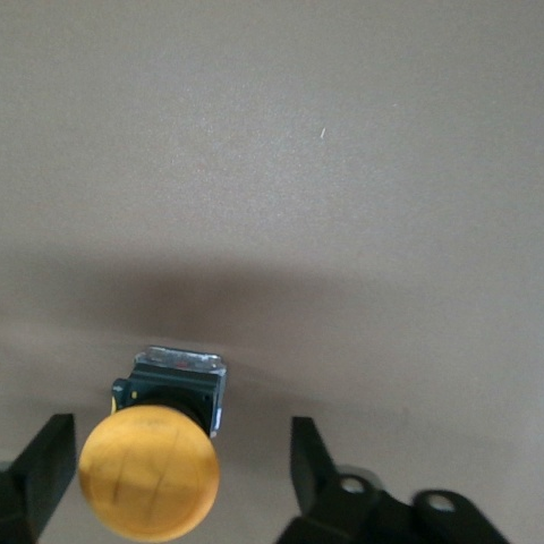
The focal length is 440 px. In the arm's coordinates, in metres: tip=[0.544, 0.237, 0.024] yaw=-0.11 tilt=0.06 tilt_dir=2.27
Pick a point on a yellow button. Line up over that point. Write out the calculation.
Yellow button: pixel (149, 474)
Spot straight below the gripper: (187, 433)
Offset right in the image ≈ -0.006 m
Offset up in the image ≈ 0.008 m, after correcting for the viewing angle (in raw pixels, the point is below the landing spot)
Image right, in the arm's axes = (cos(yaw), sin(yaw)) = (cos(-0.11), sin(-0.11)) = (0.994, -0.110)
Image up, in the arm's axes = (-sin(yaw), cos(yaw)) = (0.110, 0.994)
Move = offset right · image right + offset up · image up = -0.006 · (0.994, -0.110) + 0.008 · (0.110, 0.994) = (-0.005, 0.009) m
New position = tip + move = (0.544, 0.237) + (-0.005, 0.009) = (0.539, 0.246) m
Distance to move = √((-0.005)² + 0.009²) = 0.010 m
Lined up before moving (within 0.02 m)? 0.010 < 0.02, so yes
